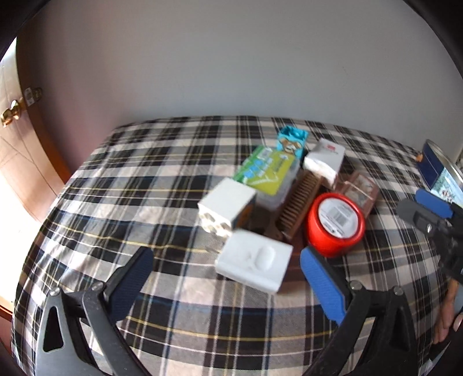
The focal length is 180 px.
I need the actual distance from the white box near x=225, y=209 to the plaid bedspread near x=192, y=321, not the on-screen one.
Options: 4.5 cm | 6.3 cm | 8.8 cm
8.8 cm

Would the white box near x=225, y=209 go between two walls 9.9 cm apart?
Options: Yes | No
Yes

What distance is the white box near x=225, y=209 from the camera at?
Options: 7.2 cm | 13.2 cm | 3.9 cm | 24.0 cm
13.2 cm

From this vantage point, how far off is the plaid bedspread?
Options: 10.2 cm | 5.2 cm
10.2 cm

